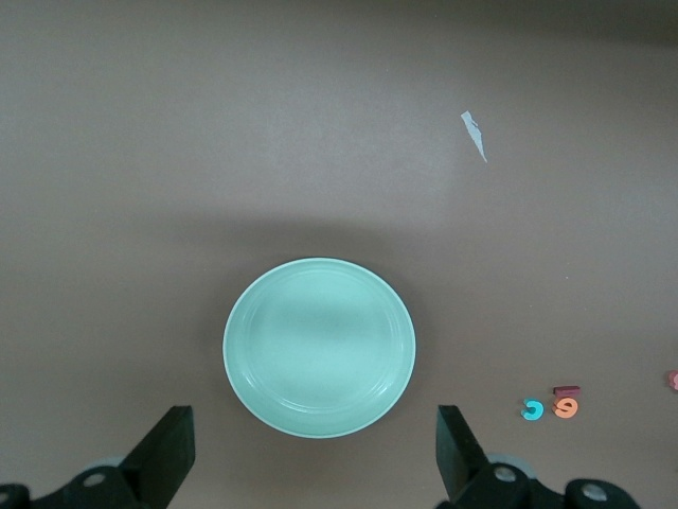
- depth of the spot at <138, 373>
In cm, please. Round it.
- approximately 45 cm
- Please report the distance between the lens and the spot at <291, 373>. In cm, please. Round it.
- approximately 45 cm
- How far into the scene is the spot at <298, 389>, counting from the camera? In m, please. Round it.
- approximately 0.45 m
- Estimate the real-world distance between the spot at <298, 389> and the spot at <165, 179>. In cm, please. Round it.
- approximately 26 cm
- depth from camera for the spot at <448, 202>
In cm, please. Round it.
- approximately 43 cm
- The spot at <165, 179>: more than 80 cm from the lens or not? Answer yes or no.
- no
